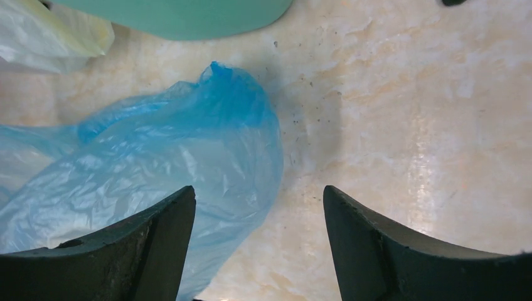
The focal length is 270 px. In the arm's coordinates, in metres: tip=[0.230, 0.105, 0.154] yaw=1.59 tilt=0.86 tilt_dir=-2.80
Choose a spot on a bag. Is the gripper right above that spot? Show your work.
Bag: pixel (192, 135)
Where the gripper would land: (308, 164)
Error right in the image ≈ -0.097 m
Error up in the image ≈ 0.030 m
Image right, in the arm's axes = (cos(yaw), sin(yaw)) = (cos(1.59), sin(1.59)) = (-0.019, 1.000)
Image up, in the arm's axes = (-sin(yaw), cos(yaw)) = (-1.000, -0.019)
Move = error right * image right + error up * image up = -0.097 * (-0.019, 1.000) + 0.030 * (-1.000, -0.019) = (-0.028, -0.098) m
Goal = tip + move = (0.230, 0.105) + (-0.028, -0.098) = (0.202, 0.007) m
Distance to move = sqrt((-0.028)^2 + (-0.098)^2) = 0.102 m
Lined up (within 0.02 m)? 0.102 >= 0.02, so no
